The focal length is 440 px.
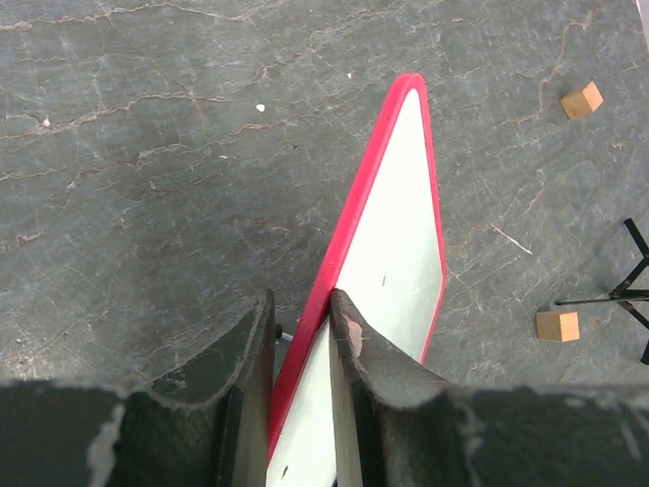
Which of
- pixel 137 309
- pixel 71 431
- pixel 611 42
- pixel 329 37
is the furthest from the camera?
pixel 611 42

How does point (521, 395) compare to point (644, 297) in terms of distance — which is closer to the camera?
point (521, 395)

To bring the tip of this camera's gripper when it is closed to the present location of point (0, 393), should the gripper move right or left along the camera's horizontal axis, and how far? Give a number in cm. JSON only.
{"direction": "left", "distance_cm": 1.6}

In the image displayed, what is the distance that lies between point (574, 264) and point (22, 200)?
56.4cm

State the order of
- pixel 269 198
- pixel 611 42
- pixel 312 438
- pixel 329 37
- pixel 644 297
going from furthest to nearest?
pixel 611 42 → pixel 644 297 → pixel 329 37 → pixel 269 198 → pixel 312 438

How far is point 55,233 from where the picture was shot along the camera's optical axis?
0.933ft

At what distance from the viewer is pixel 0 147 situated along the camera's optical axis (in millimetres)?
274

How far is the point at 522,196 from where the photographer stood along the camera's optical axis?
503mm

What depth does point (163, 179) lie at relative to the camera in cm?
32.0

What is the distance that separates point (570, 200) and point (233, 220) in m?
0.423

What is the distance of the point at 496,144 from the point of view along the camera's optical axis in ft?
1.609

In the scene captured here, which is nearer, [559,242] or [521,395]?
[521,395]

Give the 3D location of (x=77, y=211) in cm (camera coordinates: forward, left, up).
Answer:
(29.2, 16.9, 2.2)

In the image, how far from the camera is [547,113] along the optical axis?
0.537m

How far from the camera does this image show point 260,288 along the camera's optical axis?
349 mm

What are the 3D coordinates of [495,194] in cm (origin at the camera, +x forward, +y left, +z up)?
(48.3, -18.5, 5.3)

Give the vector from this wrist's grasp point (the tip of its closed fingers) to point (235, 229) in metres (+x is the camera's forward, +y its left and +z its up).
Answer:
(0.194, 0.062, 0.030)

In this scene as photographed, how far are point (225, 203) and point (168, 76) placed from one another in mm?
105

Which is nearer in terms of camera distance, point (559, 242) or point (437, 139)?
point (437, 139)

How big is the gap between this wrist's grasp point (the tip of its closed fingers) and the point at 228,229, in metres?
0.205

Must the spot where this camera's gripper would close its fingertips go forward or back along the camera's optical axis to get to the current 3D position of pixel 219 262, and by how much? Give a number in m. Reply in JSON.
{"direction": "forward", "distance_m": 0.186}

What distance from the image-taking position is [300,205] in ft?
1.219

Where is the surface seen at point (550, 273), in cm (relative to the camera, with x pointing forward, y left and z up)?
(51.4, -26.0, -3.4)

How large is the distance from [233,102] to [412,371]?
315 mm

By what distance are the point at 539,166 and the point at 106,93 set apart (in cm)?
46.1

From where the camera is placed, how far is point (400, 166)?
0.181 metres

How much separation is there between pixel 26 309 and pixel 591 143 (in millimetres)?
639
